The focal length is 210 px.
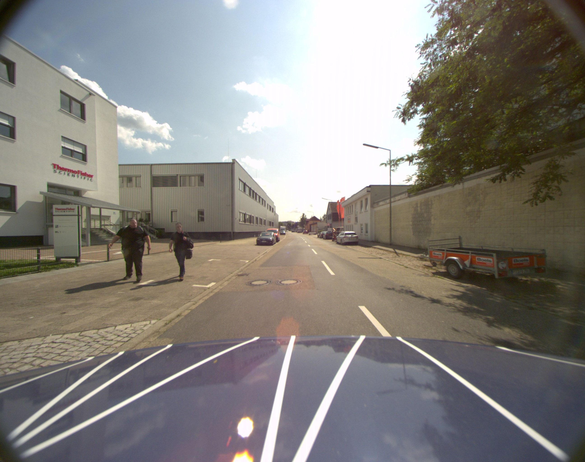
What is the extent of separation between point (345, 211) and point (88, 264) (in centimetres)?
3305

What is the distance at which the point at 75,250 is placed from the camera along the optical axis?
8330mm

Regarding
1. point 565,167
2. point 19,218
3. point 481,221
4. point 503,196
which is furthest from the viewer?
point 19,218

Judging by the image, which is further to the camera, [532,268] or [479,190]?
[479,190]

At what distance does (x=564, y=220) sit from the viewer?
6.43 metres

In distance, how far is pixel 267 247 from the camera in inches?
775

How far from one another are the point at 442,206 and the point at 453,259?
656cm

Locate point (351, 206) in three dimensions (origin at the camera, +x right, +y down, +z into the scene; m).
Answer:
(8.99, -4.12, 31.85)

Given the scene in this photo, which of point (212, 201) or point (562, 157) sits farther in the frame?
point (212, 201)

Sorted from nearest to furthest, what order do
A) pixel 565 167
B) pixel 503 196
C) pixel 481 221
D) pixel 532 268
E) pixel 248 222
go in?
pixel 532 268 → pixel 565 167 → pixel 503 196 → pixel 481 221 → pixel 248 222

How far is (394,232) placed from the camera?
18.1 m

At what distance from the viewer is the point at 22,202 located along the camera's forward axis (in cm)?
1369

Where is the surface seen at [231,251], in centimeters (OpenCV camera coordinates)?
(-466, 136, 1546)

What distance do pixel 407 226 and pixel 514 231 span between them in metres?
8.00

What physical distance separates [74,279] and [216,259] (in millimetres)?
5582

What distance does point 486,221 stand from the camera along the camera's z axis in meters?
9.11

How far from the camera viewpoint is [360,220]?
27.3 metres

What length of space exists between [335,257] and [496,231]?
7161 mm

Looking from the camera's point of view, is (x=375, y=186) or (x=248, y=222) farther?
(x=248, y=222)

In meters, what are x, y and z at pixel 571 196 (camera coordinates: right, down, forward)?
(8.47, -1.11, 6.26)

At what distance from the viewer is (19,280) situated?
640 cm

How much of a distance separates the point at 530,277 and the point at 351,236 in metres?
15.7

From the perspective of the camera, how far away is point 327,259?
11.3 meters
